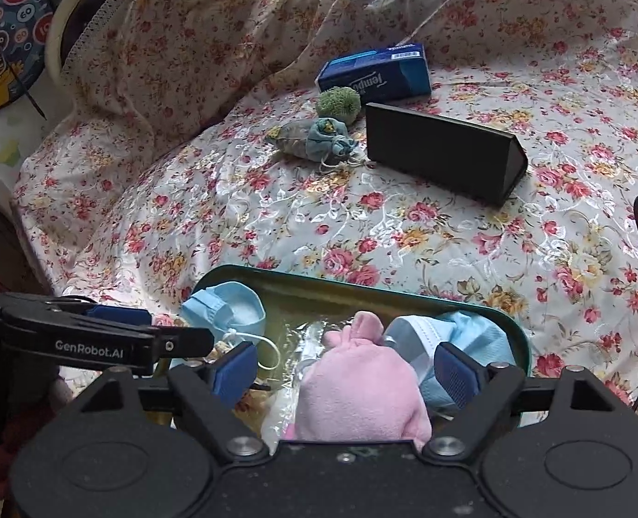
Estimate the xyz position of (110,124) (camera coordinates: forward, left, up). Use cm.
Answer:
(65.7, 49.3, 31.2)

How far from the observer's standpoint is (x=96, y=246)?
1.845 feet

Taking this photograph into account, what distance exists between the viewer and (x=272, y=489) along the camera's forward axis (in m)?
0.047

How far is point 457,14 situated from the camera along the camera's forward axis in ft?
1.404

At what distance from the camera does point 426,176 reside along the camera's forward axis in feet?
1.079

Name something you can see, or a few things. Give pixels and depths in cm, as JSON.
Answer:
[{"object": "green metal tray", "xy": [365, 292], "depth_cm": 26.7}, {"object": "black triangular case", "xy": [445, 158], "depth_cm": 29.9}, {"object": "pink drawstring pouch", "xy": [363, 393], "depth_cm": 17.2}, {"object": "blue tissue box", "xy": [375, 74], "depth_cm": 43.6}, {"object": "grey-blue fabric pouch", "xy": [315, 138], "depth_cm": 39.2}, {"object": "green pompom", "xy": [337, 103], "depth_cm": 42.2}]

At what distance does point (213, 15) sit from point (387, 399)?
30.08 inches

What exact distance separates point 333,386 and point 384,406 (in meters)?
0.031

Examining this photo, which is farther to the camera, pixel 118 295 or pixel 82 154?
pixel 82 154

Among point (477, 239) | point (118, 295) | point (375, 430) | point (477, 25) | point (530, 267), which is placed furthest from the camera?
point (477, 25)

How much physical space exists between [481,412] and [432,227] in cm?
24.9

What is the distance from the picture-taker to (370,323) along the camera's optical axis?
0.229 m

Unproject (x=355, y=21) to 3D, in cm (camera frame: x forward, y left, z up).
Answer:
(53.0, -5.7, 44.2)

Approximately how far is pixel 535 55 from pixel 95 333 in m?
0.644

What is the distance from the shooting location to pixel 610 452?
4.0 centimetres

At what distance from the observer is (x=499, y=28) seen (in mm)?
423

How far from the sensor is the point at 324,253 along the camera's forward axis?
0.328 metres

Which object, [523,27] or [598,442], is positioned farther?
[523,27]
